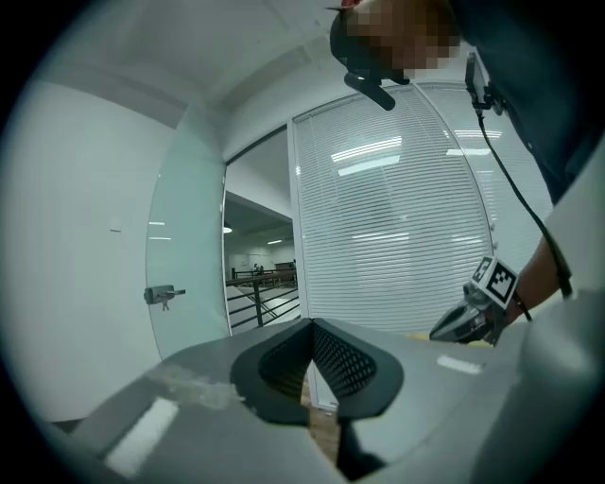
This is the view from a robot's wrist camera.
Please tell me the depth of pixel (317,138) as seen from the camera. Approx. 37.2 inches.
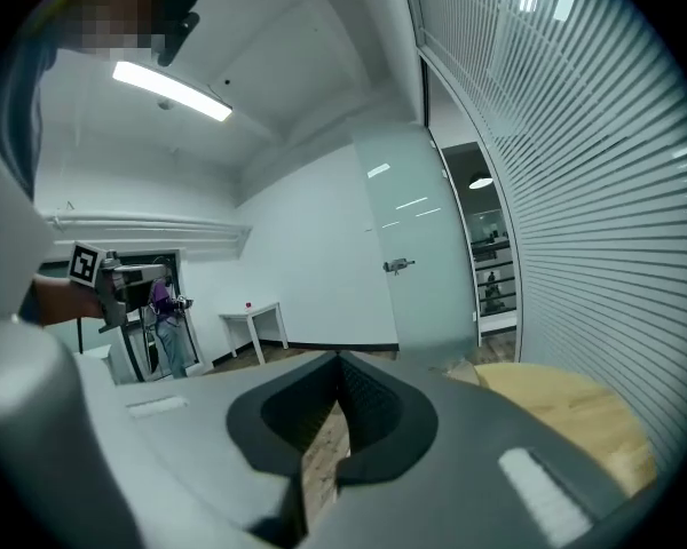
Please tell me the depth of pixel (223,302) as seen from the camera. Approx. 95.4 inches.
